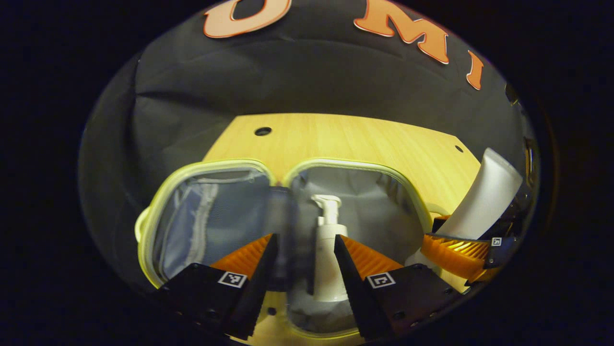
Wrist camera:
nearer item, point column 229, row 87 vs point column 396, row 272:
point column 396, row 272
nearest pick (point column 259, row 89, point column 242, row 274):
point column 242, row 274
point column 407, row 76 / point column 256, row 100 distance:
53.2 cm
distance camera to point column 407, row 76:
31.9 cm
